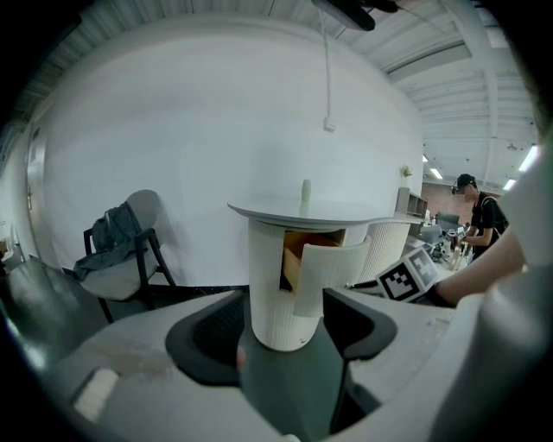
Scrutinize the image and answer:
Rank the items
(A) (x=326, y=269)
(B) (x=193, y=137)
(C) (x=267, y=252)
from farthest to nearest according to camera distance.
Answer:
(B) (x=193, y=137) → (C) (x=267, y=252) → (A) (x=326, y=269)

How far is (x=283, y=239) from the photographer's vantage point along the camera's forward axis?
1.240 ft

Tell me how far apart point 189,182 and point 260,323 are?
851 mm

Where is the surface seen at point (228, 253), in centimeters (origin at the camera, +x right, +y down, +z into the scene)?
(-34.6, 20.7, 82.9)

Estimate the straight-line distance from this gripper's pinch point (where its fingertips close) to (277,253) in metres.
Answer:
0.280

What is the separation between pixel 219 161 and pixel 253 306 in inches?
31.50

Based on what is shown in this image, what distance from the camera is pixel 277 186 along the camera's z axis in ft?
2.664

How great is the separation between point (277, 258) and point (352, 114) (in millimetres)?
1275

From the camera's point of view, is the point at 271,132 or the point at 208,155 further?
the point at 271,132

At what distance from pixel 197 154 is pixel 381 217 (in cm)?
94.1

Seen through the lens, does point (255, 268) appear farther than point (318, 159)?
No

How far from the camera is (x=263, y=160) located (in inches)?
29.26

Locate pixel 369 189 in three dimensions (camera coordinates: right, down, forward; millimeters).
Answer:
(828, -310, 1044)

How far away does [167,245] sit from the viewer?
69.5cm

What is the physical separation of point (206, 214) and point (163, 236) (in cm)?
34.1

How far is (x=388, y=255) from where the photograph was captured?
28.13 inches

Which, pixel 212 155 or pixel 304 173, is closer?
pixel 212 155

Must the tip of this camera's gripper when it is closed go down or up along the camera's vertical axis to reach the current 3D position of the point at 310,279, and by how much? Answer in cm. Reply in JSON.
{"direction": "down", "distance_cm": 7.2}

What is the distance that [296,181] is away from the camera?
0.837 meters

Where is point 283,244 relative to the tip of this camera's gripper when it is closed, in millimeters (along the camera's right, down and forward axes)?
(5, 16, 294)

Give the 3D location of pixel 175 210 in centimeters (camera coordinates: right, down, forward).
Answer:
(-63.6, -7.8, 66.7)

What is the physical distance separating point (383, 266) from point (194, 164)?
138.8 cm

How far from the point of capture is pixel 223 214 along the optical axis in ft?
2.493

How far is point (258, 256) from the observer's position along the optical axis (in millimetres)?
430

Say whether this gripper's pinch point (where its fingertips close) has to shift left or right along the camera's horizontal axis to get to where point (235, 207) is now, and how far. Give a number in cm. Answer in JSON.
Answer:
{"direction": "left", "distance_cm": 12.1}

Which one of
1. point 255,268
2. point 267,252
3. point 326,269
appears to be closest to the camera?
point 326,269

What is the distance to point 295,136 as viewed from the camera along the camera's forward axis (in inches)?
29.74
